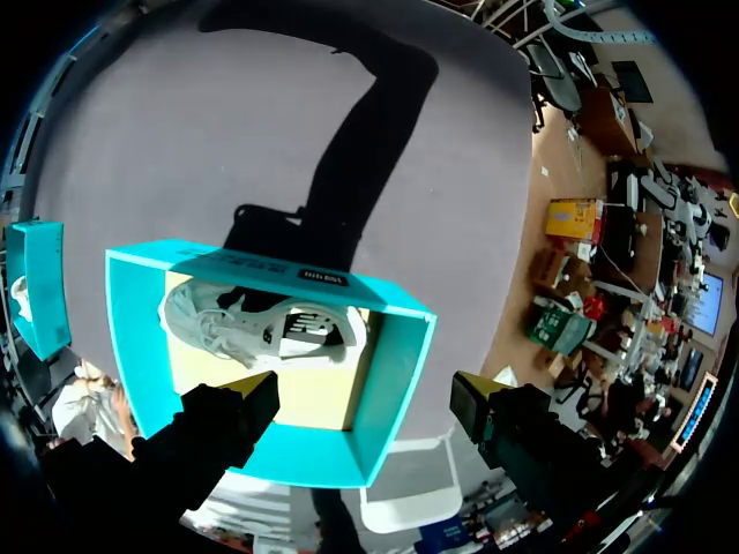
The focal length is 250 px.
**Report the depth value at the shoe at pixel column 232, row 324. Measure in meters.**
0.234

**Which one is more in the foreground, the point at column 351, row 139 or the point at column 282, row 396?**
point at column 351, row 139

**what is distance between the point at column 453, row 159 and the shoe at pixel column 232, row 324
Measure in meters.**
0.387

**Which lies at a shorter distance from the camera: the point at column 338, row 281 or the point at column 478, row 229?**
point at column 338, row 281

